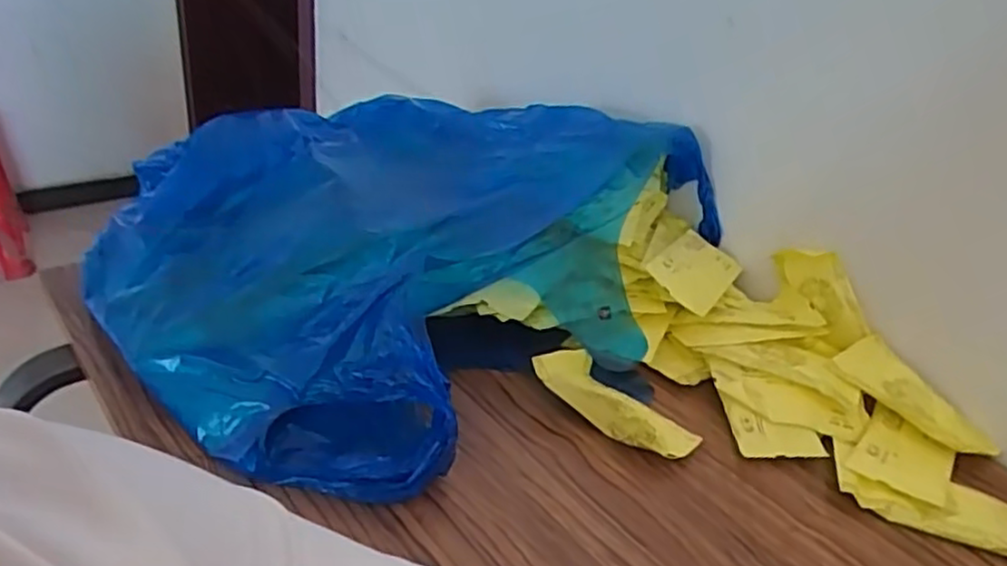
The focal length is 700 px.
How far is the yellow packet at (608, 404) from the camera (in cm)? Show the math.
Endpoints: (543, 354), (682, 458)
Actual span ≈ 17.4 cm
Apparent span = sqrt((682 - 543)^2 + (458 - 354)^2) = 174 px
Distance = focal length * actual span / apparent span = 700 * 17.4 / 174 = 70.0 cm
